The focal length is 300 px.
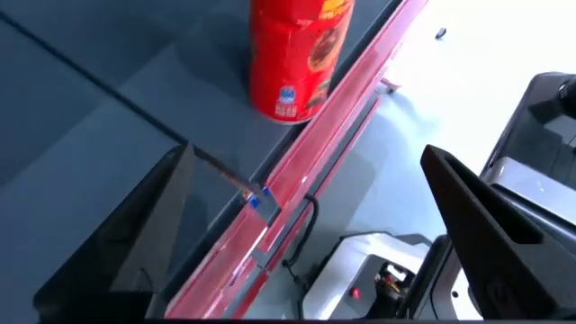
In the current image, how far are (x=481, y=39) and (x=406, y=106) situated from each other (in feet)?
2.415

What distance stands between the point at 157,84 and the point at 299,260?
936 mm

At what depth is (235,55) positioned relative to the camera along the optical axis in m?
0.267

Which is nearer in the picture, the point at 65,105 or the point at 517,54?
the point at 65,105

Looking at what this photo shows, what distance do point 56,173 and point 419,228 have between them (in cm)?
125.8

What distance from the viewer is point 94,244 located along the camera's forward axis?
81 mm

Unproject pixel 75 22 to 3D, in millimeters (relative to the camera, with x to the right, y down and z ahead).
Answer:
(-189, -130, 264)

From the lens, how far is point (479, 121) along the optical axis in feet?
4.775

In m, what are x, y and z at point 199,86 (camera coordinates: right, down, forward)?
(-0.074, -0.069, 0.251)

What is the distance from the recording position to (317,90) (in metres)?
0.219

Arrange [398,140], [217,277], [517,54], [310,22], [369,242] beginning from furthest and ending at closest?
[517,54], [398,140], [369,242], [217,277], [310,22]

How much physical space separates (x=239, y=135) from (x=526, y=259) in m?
0.193

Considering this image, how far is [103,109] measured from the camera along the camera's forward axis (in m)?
0.235

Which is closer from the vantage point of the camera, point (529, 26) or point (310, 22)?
point (310, 22)

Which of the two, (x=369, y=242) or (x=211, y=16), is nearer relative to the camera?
(x=211, y=16)

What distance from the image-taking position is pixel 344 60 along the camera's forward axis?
10.79 inches

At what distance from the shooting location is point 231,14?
0.937ft

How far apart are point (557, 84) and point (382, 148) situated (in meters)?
0.877

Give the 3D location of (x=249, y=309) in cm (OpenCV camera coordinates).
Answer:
(-12.5, 46.7, 99.1)

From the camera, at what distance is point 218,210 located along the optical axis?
0.212 m

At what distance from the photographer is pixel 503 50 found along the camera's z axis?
1672 mm

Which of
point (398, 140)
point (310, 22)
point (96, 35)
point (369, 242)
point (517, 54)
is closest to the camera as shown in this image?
point (310, 22)

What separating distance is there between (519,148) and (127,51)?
0.497m
